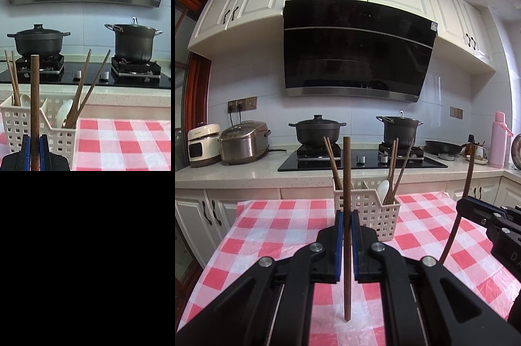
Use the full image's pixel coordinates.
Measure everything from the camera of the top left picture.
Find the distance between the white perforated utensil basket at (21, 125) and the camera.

About 12.8 in.

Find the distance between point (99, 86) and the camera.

About 24.9 in.

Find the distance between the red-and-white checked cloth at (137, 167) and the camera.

About 15.1 in.

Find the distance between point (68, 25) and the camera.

About 42.8 in.

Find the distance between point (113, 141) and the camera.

About 19.1 in.

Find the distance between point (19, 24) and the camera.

About 42.0 in.

